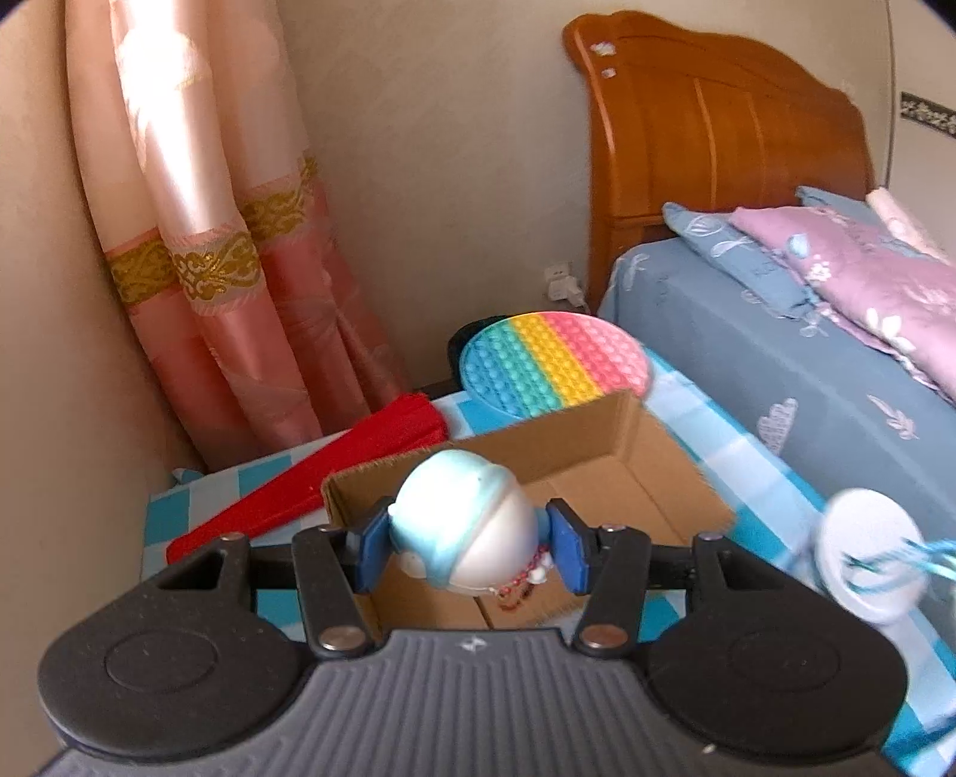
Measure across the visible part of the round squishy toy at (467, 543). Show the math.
Real size ≈ 3.8 cm
Opposite edges: (446, 589), (503, 467)
Apparent size = sqrt((503 - 446)^2 + (589 - 467)^2) = 135 px
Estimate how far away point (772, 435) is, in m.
0.688
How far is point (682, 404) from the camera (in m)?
0.412
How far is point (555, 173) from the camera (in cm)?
103.7
